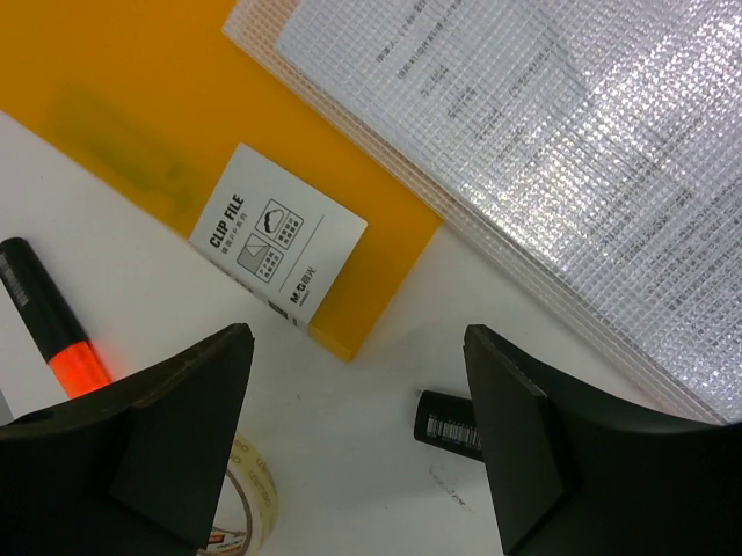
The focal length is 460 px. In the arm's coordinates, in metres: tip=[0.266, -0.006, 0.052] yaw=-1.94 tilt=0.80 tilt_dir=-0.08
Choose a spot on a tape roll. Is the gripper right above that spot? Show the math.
Tape roll: at (246, 518)
Going straight down, the gripper lands at: (397, 305)
Gap right in the image ≈ -0.076 m
Gap up in the image ≈ -0.111 m
Image right, in the arm's axes = (cos(yaw), sin(yaw)) = (cos(-1.94), sin(-1.94)) = (-0.361, -0.933)
Image up, in the arm's axes = (-sin(yaw), cos(yaw)) = (0.933, -0.361)
Move = gap right * image right + gap up * image up = -0.076 * (-0.361, -0.933) + (-0.111) * (0.933, -0.361) = (-0.076, 0.111) m
New position = tip + move = (0.266, -0.006) + (-0.076, 0.111) = (0.190, 0.105) m
Distance to move = sqrt((-0.076)^2 + 0.111^2) = 0.135 m
Lined up (within 0.02 m)? 0.135 >= 0.02, so no
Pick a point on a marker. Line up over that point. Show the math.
Marker: at (60, 338)
Going straight down, the gripper lands at: (397, 305)
Gap right in the image ≈ -0.187 m
Gap up in the image ≈ -0.025 m
Image right, in the arm's axes = (cos(yaw), sin(yaw)) = (cos(-1.94), sin(-1.94)) = (-0.361, -0.933)
Image up, in the arm's axes = (-sin(yaw), cos(yaw)) = (0.933, -0.361)
Move = gap right * image right + gap up * image up = -0.187 * (-0.361, -0.933) + (-0.025) * (0.933, -0.361) = (0.044, 0.183) m
New position = tip + move = (0.266, -0.006) + (0.044, 0.183) = (0.310, 0.177) m
Distance to move = sqrt(0.044^2 + 0.183^2) = 0.188 m
Lined up before the move (within 0.02 m)? 0.188 >= 0.02, so no
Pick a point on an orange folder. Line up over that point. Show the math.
Orange folder: at (137, 87)
Going straight down, the gripper lands at: (397, 305)
Gap right in the image ≈ -0.126 m
Gap up in the image ≈ 0.102 m
Image right, in the arm's axes = (cos(yaw), sin(yaw)) = (cos(-1.94), sin(-1.94)) = (-0.361, -0.933)
Image up, in the arm's axes = (-sin(yaw), cos(yaw)) = (0.933, -0.361)
Move = gap right * image right + gap up * image up = -0.126 * (-0.361, -0.933) + 0.102 * (0.933, -0.361) = (0.141, 0.081) m
New position = tip + move = (0.266, -0.006) + (0.141, 0.081) = (0.407, 0.075) m
Distance to move = sqrt(0.141^2 + 0.081^2) = 0.163 m
Lined up before the move (within 0.02 m)? 0.163 >= 0.02, so no
